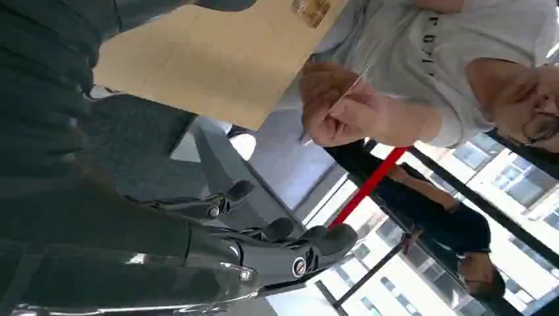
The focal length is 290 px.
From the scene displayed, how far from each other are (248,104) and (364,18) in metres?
0.477

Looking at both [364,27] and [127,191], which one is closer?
[364,27]

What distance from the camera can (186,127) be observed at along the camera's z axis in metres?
1.511

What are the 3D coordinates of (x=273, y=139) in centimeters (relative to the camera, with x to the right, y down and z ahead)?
(-4.5, -15.5, 218.0)

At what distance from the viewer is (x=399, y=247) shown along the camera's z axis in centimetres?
313.8

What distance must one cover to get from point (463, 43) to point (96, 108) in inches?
51.45

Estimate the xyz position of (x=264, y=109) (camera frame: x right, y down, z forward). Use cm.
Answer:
(-3.7, -11.8, 66.6)

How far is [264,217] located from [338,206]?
2714mm

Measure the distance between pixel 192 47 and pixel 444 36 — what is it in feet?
2.063

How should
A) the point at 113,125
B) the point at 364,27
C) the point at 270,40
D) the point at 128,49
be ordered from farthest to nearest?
1. the point at 113,125
2. the point at 364,27
3. the point at 270,40
4. the point at 128,49

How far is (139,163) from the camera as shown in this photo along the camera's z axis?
4.960 feet

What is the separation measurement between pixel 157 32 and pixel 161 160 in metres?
1.295

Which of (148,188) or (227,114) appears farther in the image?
(148,188)

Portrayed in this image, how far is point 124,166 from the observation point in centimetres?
146.2

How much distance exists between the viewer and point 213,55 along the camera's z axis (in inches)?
19.18

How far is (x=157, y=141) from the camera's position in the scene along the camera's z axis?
148.3 cm

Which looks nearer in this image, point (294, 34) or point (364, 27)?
point (294, 34)

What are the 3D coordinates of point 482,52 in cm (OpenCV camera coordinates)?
(49.0, -26.1, 68.1)

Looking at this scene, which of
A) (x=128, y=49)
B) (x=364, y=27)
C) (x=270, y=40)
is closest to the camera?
(x=128, y=49)

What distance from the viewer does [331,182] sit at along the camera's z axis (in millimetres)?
3419

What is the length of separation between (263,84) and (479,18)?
0.552 meters

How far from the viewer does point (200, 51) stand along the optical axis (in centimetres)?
46.4

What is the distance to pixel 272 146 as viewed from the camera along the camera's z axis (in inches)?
87.76
